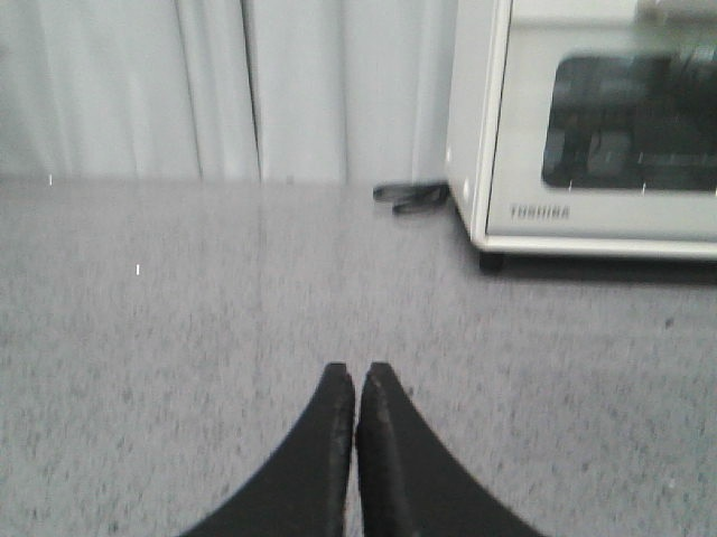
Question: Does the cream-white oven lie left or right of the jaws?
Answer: Right

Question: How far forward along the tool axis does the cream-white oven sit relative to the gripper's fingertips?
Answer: 273 mm

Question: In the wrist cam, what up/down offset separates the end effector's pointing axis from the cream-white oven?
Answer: 18 mm up

